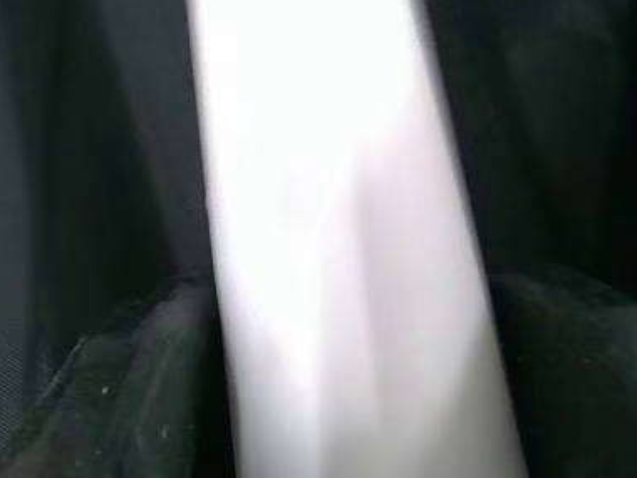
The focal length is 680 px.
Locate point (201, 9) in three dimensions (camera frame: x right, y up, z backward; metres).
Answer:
(-0.016, 0.031, -0.091)

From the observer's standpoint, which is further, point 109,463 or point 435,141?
point 435,141

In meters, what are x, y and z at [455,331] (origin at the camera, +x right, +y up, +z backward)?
(0.016, -0.011, -0.079)

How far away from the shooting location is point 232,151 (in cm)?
8.3

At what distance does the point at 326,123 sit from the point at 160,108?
0.04m

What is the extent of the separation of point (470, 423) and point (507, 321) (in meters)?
0.01

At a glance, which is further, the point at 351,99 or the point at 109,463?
the point at 351,99

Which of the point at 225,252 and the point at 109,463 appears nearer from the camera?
the point at 109,463

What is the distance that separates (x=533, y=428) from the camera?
7.6cm

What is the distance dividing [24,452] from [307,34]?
0.192 feet

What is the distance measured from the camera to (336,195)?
8.1 cm

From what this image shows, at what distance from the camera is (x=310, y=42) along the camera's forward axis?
0.285 feet

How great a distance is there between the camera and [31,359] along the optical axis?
4.08 inches

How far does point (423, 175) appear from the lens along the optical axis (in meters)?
0.09

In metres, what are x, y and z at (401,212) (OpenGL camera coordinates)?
(0.010, 0.003, -0.082)

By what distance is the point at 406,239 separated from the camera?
0.265 feet

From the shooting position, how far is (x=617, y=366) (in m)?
0.06

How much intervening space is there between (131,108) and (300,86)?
0.04 metres

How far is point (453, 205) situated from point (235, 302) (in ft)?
0.10

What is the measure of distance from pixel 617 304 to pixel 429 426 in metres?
0.02

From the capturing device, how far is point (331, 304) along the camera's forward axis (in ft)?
0.26
